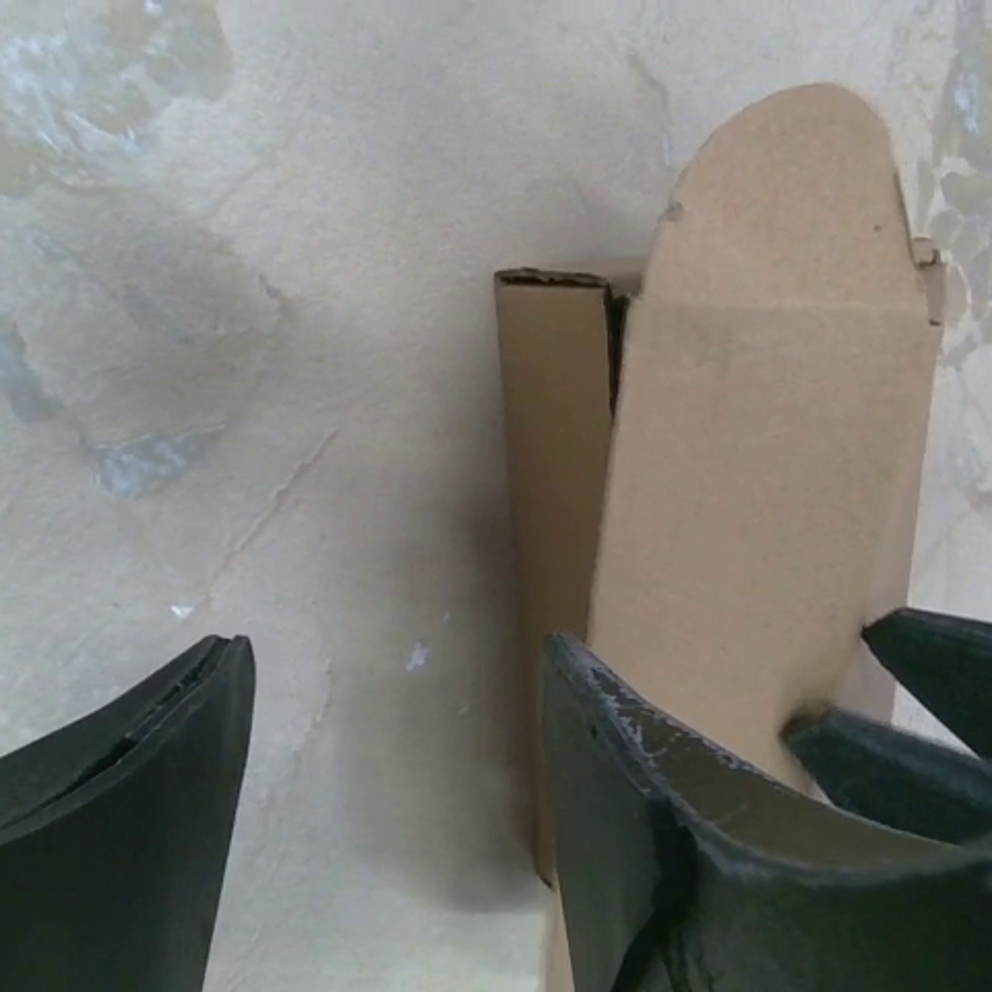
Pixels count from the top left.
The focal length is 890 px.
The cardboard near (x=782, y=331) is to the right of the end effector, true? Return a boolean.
True
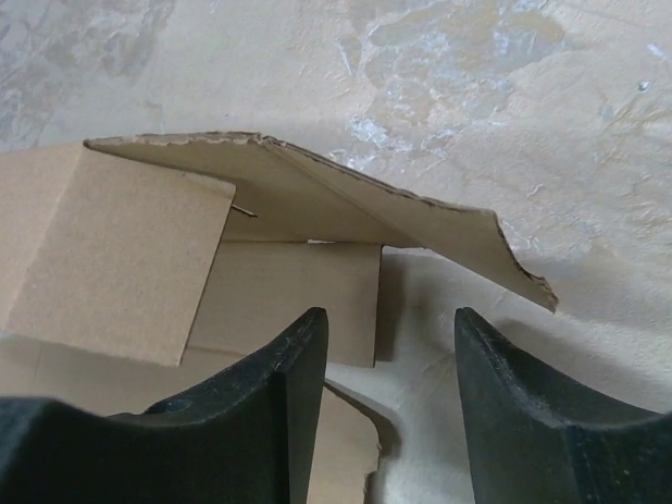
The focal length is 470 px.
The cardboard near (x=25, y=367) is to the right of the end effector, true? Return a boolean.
False
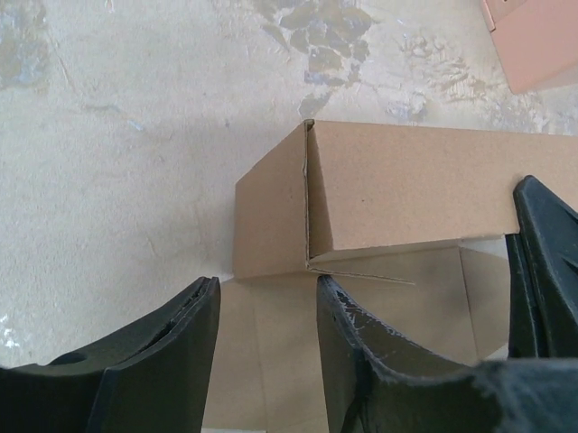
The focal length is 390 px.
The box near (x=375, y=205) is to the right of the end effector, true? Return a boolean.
True
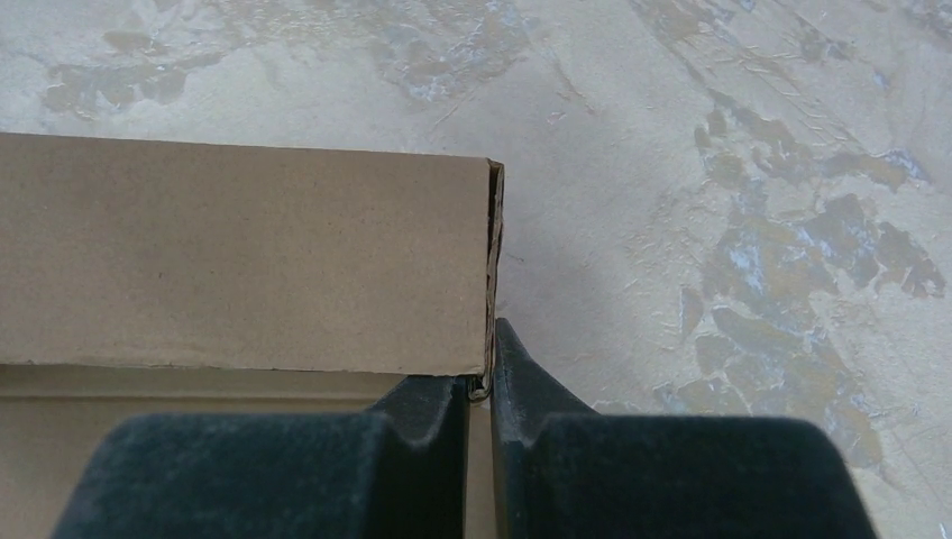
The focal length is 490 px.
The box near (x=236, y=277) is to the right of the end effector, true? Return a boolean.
False
